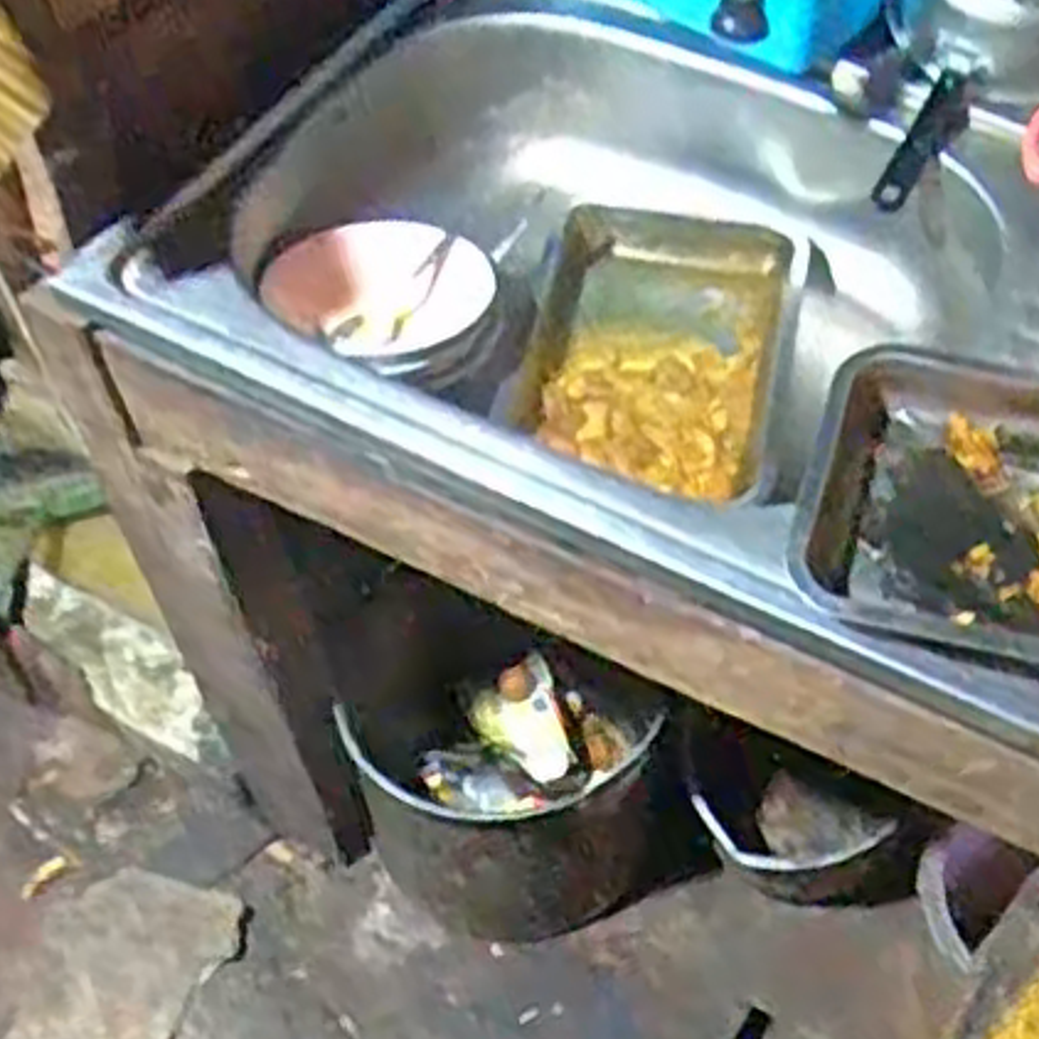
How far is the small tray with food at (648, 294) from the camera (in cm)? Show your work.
Edge pixels: (537, 297), (784, 390)
Real span ≈ 20.5 cm
Span in the image = √((784 − 537)² + (390 − 297)²) = 264 px
Focal length ≈ 1380 px
Distance from the camera = focal length × real span / span in the image = 1380 × 20.5 / 264 = 107.2 cm
